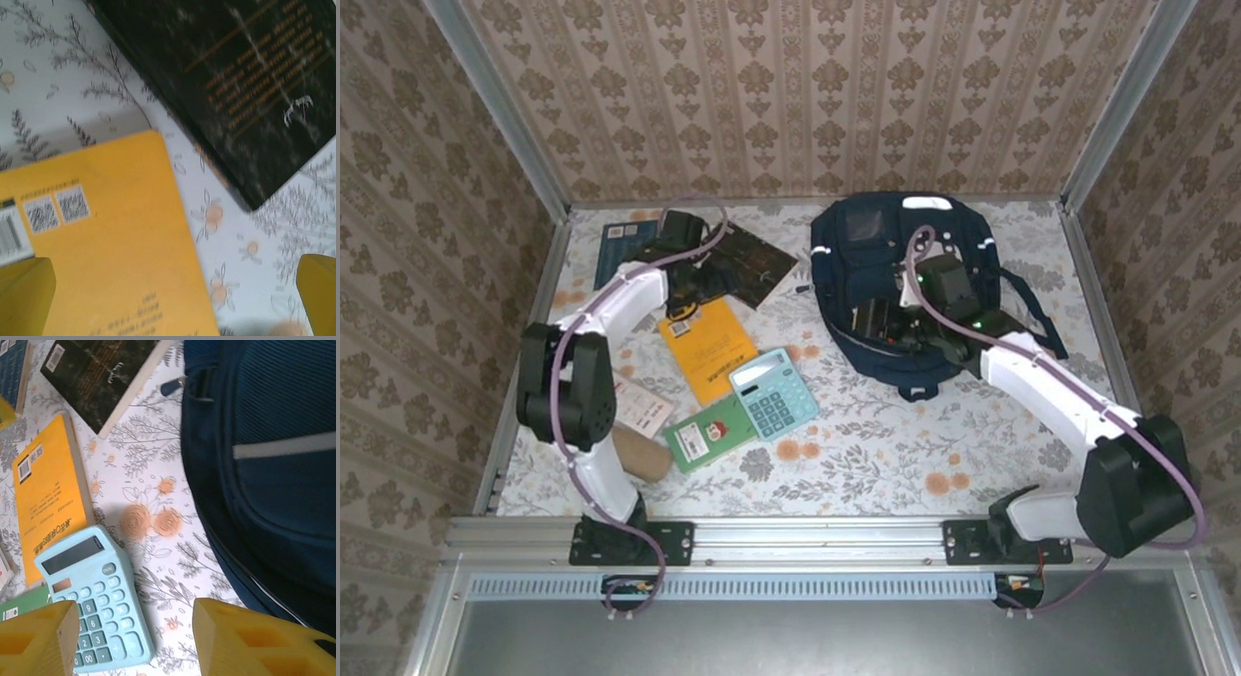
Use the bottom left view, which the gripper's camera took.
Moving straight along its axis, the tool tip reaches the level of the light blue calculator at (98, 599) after 0.151 metres.
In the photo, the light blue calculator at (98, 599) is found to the left of the gripper.
